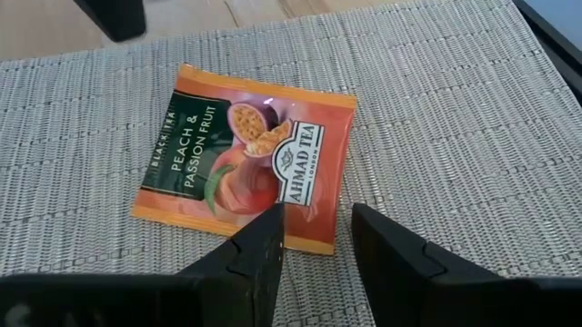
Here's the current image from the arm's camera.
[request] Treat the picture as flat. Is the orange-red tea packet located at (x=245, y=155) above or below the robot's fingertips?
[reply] above
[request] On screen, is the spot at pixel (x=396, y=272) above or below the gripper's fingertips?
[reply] below
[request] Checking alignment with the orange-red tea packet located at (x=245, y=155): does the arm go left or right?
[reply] left
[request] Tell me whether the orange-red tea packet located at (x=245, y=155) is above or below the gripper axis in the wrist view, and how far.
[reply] 2.1 cm up
